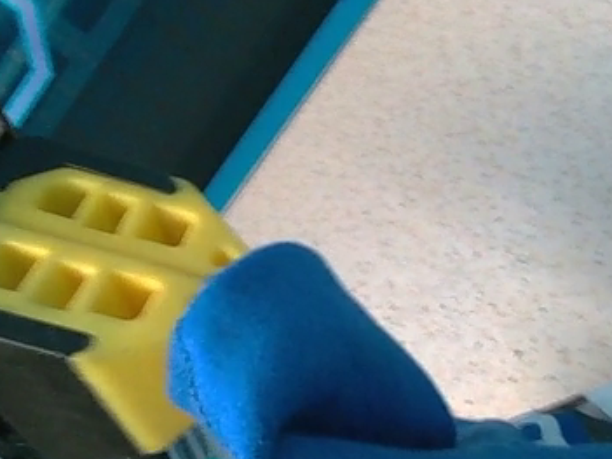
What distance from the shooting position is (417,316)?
45.5cm

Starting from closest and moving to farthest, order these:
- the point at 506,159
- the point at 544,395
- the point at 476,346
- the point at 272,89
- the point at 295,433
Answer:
1. the point at 295,433
2. the point at 544,395
3. the point at 476,346
4. the point at 506,159
5. the point at 272,89

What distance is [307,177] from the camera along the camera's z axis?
63.0 centimetres

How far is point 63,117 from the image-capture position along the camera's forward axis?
2.264ft

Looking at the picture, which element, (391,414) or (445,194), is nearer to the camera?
(391,414)

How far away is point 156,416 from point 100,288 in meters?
0.027

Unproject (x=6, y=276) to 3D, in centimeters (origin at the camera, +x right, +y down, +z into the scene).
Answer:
(-5.9, 0.9, 13.2)

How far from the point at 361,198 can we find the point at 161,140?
0.281 meters

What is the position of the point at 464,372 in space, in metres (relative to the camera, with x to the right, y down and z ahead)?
(0.095, 0.086, 0.408)

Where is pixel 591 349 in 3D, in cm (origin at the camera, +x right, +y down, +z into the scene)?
(15.1, 6.4, 36.0)

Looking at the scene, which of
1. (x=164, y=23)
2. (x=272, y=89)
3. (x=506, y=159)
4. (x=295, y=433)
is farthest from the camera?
(x=272, y=89)

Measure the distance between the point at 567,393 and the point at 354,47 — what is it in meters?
0.431

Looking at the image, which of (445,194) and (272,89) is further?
(272,89)

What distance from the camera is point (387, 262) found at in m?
0.501

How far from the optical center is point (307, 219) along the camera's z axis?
0.598m

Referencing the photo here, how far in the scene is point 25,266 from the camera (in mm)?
134

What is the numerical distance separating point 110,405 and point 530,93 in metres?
0.429

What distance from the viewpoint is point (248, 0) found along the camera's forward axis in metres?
0.733

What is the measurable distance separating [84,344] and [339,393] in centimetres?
5.6

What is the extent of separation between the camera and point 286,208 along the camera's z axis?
2.070 ft

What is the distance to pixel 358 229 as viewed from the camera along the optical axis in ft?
1.779

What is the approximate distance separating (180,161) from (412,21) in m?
0.292

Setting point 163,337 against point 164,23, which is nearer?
point 163,337
